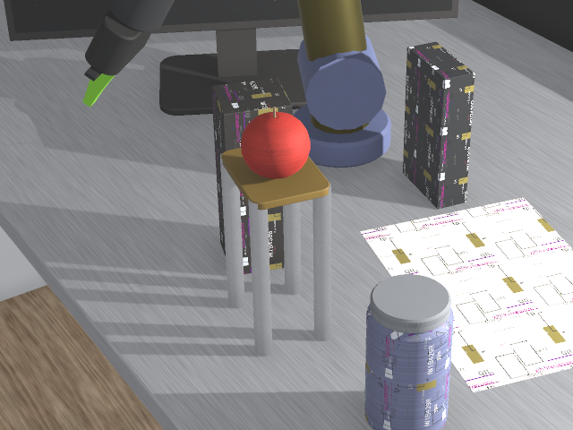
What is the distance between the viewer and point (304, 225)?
4.766ft

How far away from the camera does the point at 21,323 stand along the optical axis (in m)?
2.511

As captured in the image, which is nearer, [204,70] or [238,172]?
[238,172]

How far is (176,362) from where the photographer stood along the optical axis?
124.9cm

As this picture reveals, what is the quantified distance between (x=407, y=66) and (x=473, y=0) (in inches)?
22.36

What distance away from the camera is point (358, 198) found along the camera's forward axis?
1.499 meters

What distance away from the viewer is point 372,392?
1133mm

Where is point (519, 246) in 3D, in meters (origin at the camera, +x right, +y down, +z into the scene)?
(0.262, 0.036, 1.406)

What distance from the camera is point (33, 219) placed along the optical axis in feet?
4.836

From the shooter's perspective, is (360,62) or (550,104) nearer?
(360,62)

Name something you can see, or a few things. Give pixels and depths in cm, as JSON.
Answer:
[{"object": "monitor", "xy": [233, 38], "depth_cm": 172.5}]

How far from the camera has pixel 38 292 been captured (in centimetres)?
259.9

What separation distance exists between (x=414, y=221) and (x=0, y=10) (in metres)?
0.875

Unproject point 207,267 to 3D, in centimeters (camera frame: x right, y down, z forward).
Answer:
(-8.8, 5.8, 138.6)

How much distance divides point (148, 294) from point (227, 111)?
22.5cm

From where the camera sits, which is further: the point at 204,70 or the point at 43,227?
the point at 204,70

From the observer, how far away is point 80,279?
1372mm

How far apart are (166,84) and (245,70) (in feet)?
0.372
